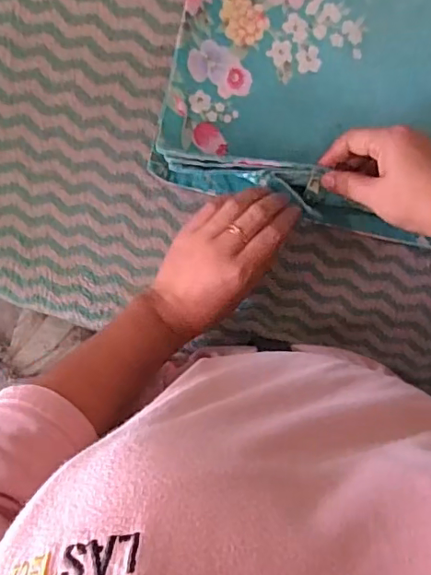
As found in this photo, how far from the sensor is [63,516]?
0.17 m

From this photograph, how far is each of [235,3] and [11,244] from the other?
0.894 feet

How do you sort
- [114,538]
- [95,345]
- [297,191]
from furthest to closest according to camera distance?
1. [297,191]
2. [95,345]
3. [114,538]

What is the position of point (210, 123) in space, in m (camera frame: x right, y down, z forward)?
(-0.004, -0.132, 0.449)

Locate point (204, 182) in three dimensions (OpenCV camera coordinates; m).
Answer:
(-0.009, -0.085, 0.456)

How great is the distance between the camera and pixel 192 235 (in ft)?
1.32

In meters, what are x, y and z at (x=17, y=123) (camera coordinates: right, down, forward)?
(-0.166, -0.134, 0.458)

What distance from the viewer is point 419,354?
0.46 meters

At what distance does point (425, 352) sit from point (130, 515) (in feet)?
1.22

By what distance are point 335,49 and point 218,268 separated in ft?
0.68

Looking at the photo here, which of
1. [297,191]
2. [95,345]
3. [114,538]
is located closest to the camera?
[114,538]

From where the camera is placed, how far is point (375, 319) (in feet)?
1.51

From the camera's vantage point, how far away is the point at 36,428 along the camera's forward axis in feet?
1.08

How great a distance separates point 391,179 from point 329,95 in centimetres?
11.3

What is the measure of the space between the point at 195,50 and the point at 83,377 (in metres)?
0.28

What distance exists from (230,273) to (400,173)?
5.37 inches

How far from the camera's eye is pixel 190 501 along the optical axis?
6.16 inches

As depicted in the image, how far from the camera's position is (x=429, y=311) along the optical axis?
45.6cm

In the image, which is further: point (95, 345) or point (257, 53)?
point (257, 53)

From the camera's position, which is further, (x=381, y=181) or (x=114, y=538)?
(x=381, y=181)

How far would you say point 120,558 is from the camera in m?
0.14

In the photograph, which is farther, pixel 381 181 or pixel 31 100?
pixel 31 100

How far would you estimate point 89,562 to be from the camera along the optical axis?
0.482 feet
